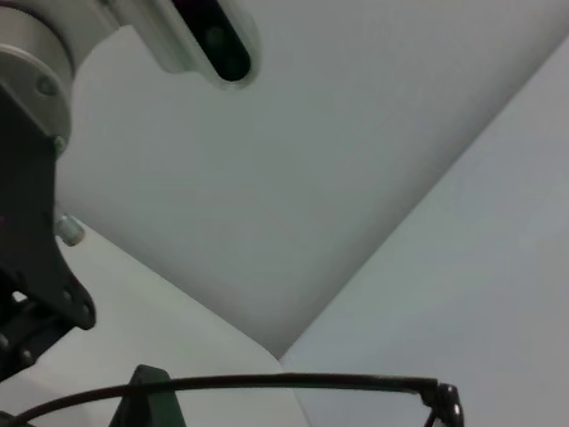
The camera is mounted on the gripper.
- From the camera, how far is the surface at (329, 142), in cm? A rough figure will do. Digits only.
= 81
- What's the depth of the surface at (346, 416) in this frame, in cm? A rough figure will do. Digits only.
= 74
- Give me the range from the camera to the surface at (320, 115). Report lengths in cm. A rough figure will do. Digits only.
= 80
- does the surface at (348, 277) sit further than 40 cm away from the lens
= yes
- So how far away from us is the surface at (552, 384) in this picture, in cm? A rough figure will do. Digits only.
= 60
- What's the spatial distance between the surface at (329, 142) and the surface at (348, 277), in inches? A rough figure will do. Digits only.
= 7
